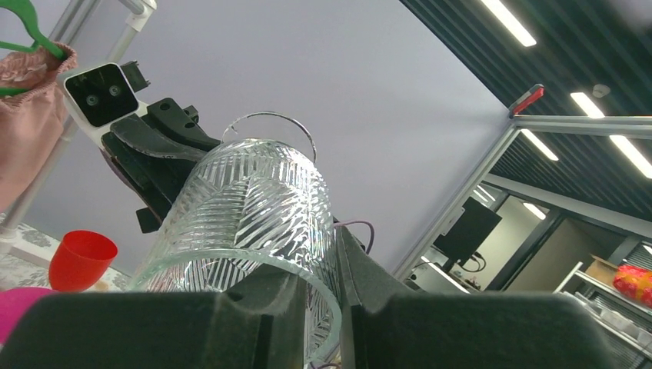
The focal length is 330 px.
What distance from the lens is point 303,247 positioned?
10.5 centimetres

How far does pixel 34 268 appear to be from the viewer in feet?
2.138

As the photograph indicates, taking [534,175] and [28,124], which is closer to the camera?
[28,124]

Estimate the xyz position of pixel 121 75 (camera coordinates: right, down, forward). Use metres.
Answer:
(-0.169, -0.092, 0.268)

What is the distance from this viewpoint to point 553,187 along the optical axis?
17.492 feet

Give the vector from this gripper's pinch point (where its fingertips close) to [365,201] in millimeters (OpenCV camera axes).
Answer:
(113, 19, 822)

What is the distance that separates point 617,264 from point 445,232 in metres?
4.977

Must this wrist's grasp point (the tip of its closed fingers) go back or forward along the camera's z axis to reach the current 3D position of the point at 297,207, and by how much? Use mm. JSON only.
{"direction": "back", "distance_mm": 30}

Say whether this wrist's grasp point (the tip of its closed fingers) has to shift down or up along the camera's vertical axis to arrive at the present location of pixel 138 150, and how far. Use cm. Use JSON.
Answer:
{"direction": "up", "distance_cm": 4.6}

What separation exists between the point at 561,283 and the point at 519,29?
4.053 meters

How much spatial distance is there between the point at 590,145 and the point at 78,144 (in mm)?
4645

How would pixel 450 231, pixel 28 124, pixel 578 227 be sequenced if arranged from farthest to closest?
pixel 578 227
pixel 450 231
pixel 28 124

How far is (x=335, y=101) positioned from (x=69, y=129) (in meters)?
0.582

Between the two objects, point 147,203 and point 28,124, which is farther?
point 28,124

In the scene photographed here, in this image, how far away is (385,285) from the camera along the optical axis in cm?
8.0

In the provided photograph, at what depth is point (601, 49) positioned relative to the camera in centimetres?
238.6

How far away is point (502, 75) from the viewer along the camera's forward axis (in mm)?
3461

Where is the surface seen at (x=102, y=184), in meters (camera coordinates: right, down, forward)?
(-0.559, -0.008, 0.813)

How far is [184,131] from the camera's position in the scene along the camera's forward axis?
9.70 inches

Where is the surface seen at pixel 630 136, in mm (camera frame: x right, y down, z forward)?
(717, -122, 775)

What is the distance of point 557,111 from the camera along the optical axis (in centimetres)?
339.9

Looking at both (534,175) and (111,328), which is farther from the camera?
(534,175)

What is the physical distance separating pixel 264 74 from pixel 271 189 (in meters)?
0.767

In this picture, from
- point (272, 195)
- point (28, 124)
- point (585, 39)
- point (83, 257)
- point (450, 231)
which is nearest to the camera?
point (272, 195)

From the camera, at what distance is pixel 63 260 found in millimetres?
522

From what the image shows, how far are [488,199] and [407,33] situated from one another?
6.185 metres

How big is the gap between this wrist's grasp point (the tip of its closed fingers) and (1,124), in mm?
532
